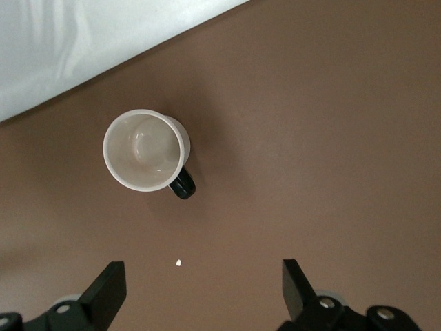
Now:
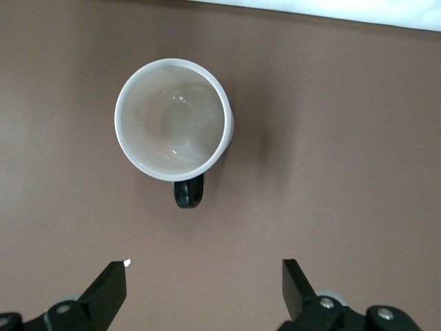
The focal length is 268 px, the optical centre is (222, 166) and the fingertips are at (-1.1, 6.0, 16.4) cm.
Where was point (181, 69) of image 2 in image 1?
[129, 118]
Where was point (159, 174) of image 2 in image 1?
[157, 186]
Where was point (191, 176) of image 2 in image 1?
[176, 174]
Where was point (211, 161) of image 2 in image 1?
[182, 157]
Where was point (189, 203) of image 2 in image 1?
[187, 193]
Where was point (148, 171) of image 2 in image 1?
[149, 189]
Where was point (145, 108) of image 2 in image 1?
[124, 154]
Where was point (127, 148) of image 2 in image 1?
[129, 184]
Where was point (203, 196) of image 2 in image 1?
[196, 184]
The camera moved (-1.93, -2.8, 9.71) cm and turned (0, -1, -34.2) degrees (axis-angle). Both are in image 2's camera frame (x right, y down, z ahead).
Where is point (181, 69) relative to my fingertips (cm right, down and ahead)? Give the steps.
Same point in image 1: (129, 118)
Lens distortion: small
Corrected for the turn = (129, 118) rotated by (0, 1, 34.2) degrees = (177, 76)
Parallax in y = 76 - 69 = 7 px, too small to triangulate
Estimated depth ≈ 24.4 cm
Right of the camera = (x - centre x) * depth / focal length = (181 - 222) * 24.4 / 268 = -3.7 cm
Down from the camera = (y - centre y) * depth / focal length = (69 - 166) * 24.4 / 268 = -8.8 cm
Offset = (right, down, depth) - fingertips = (-3.7, -8.8, 24.4) - (-1.1, 6.0, 16.4) = (-2.6, -14.8, 8.0) cm
Between the fingers? no
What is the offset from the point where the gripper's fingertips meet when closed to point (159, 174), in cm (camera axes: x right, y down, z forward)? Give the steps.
Same point in image 1: (157, 186)
Lens distortion: small
Corrected for the turn = (157, 186) rotated by (0, 1, 34.2) degrees = (162, 147)
Parallax in y = 147 - 174 = -27 px
Pixels from centre = 147 - 166 = -19 px
Depth = (focal length * move down - pixels from centre * move ahead) / parallax = (268 * (-2.8) - (-19) * 9.71) / (-27) = (-750.4 - (-184.49)) / (-27) = -565.91 / (-27) = 21.0 cm
Right of the camera = (x - centre x) * depth / focal length = (159 - 222) * 21.0 / 268 = -4.9 cm
Down from the camera = (y - centre y) * depth / focal length = (174 - 166) * 21.0 / 268 = 0.6 cm
Offset = (right, down, depth) - fingertips = (-4.9, 0.6, 21.0) - (-1.1, 6.0, 16.4) = (-3.8, -5.4, 4.6) cm
Between the fingers? no
